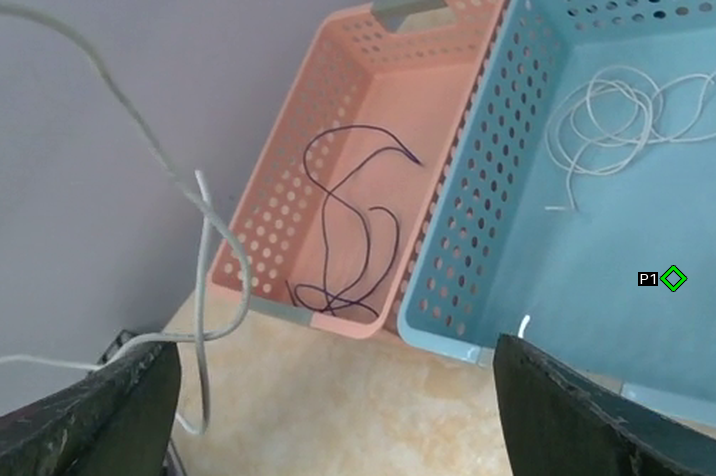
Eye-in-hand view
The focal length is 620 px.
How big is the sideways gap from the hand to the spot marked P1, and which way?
right 20.2 centimetres

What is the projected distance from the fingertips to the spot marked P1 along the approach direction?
15.7 centimetres

